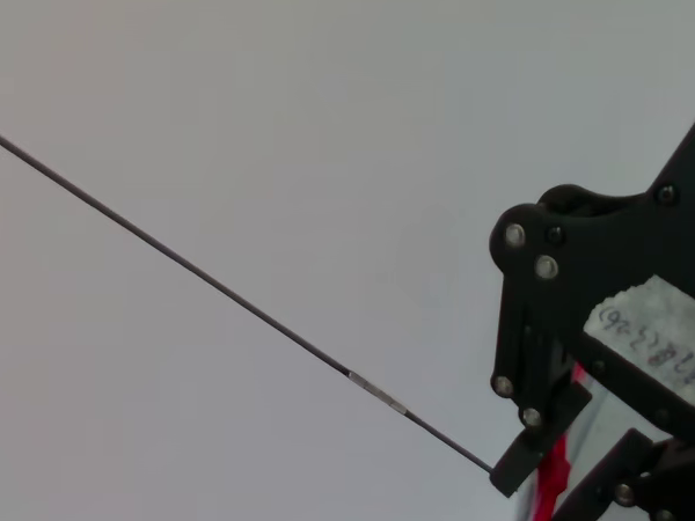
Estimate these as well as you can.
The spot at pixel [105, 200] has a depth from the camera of 340mm.
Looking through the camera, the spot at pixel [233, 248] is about 365mm away.
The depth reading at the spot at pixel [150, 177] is 346mm.
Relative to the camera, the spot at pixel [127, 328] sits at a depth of 347mm.
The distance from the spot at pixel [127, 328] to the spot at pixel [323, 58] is 172mm.
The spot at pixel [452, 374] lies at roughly 425mm from the camera.
